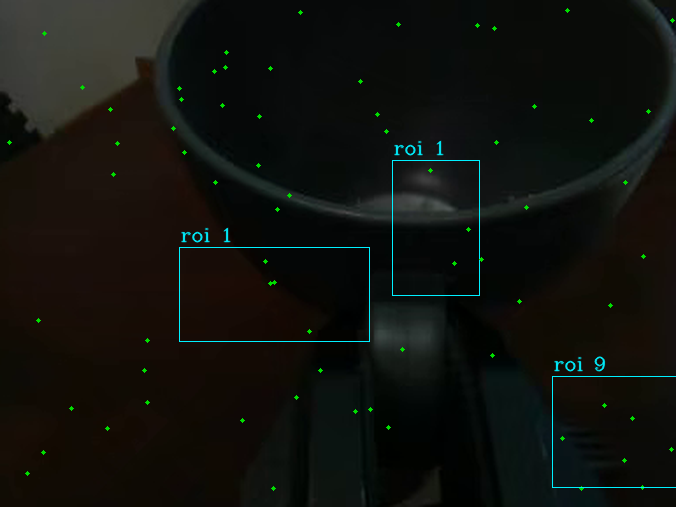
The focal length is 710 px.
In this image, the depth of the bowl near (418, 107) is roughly 17.1 centimeters.
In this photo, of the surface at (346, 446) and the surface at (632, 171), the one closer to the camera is the surface at (346, 446).
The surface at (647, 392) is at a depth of 20.5 centimeters.
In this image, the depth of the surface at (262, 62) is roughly 15.4 centimeters.
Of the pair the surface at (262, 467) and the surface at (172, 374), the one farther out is the surface at (172, 374).
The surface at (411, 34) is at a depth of 16.4 centimeters.
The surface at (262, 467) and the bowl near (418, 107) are 11.2 centimeters apart.
